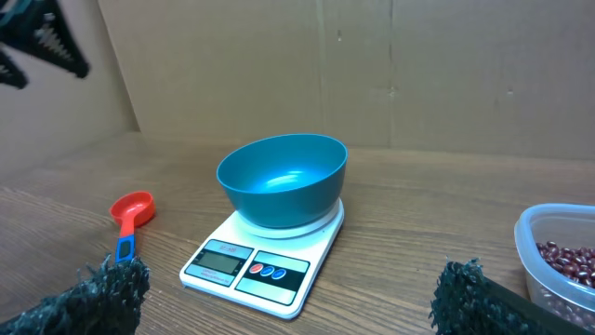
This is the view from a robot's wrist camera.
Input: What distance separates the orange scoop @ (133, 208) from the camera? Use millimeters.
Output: 500 millimeters
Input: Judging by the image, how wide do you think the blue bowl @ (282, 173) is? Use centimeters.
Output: 15.3 centimeters
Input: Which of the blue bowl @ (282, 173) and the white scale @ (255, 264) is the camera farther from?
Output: the blue bowl
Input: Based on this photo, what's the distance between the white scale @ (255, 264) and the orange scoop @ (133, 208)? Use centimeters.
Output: 27.8 centimeters
